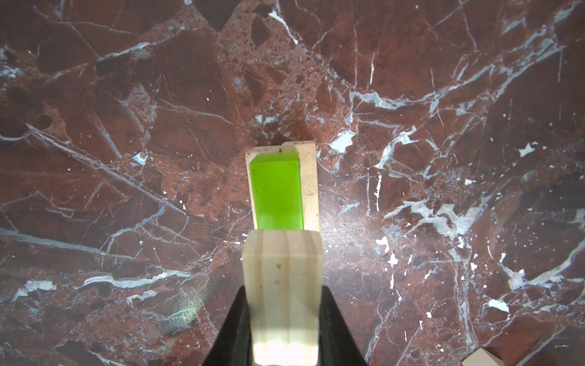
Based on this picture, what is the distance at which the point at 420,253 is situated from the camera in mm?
204

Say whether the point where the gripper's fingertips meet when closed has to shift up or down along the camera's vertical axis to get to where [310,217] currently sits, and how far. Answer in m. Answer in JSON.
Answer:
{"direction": "up", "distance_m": 0.026}

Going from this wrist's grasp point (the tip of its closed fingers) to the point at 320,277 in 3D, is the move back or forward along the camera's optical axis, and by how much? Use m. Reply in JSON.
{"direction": "back", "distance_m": 0.019}

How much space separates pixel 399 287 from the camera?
0.215m

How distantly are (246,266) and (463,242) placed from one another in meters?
0.225

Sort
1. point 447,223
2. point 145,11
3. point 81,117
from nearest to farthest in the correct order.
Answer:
point 145,11
point 81,117
point 447,223

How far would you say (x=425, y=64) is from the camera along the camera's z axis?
15.7 centimetres

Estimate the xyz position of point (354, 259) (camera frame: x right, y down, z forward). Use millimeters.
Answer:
(63, 72, 206)

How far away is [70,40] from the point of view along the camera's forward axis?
0.153m

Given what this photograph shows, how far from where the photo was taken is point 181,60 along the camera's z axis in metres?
0.156

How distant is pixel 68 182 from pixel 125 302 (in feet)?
0.422

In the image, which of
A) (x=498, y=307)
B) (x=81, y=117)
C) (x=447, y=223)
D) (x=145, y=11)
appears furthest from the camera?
(x=498, y=307)

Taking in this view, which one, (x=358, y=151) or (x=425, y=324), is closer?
(x=358, y=151)

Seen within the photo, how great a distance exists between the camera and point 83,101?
0.541 ft

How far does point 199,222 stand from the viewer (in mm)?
195

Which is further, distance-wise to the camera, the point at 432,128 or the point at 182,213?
the point at 182,213

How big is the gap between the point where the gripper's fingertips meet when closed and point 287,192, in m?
0.053

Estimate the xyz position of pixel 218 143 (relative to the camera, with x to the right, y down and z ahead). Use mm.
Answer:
(-62, -31, 174)

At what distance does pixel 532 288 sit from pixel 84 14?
0.462m

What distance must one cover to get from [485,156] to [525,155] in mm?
34

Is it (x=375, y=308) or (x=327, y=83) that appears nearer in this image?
(x=327, y=83)

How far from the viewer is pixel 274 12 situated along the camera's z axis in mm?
147

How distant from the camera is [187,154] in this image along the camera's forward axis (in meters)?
0.177

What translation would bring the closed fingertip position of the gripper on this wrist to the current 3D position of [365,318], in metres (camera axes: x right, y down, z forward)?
(0.083, 0.089, 0.133)

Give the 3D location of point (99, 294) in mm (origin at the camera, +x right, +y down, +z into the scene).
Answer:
(-205, 112, 219)

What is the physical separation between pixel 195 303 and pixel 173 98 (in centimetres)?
19.3

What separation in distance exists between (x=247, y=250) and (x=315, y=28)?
15.3cm
